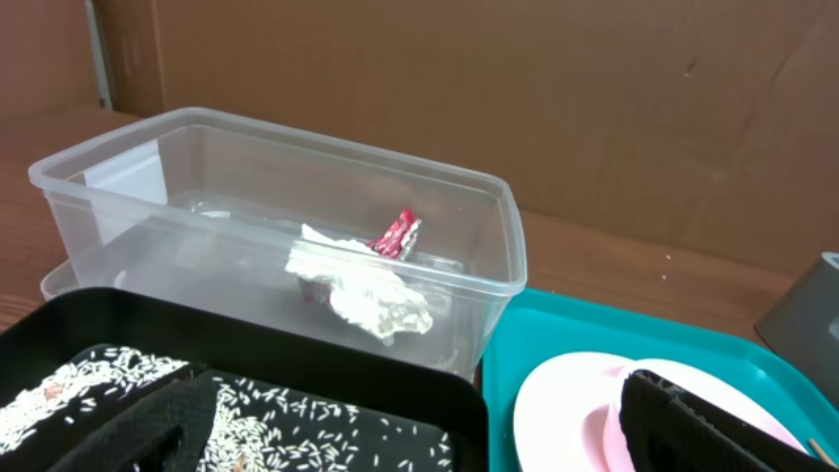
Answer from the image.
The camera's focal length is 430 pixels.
Question: Please report the distance between the lens and the teal tray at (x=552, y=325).
Answer: About 39.7 cm.

Question: If I wanted my jaws lined up with the teal tray, how far would I slide sideways?
Answer: 12.3 cm right.

